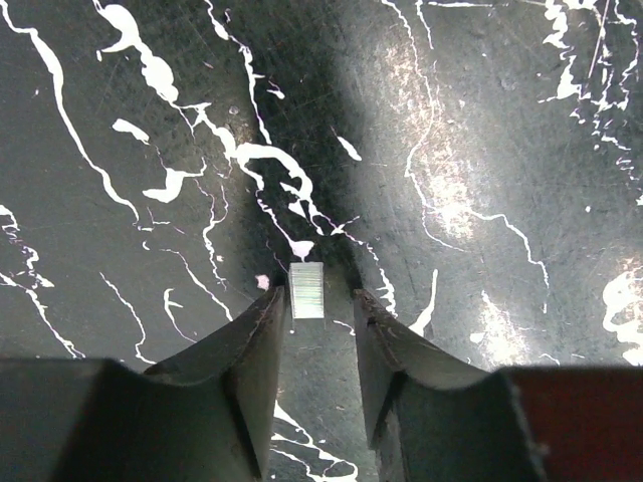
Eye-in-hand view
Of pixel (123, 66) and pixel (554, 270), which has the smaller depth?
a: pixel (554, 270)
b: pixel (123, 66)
b
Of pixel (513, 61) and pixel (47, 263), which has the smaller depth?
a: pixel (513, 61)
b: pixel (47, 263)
a
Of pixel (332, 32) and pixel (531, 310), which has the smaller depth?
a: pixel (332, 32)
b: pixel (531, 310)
a
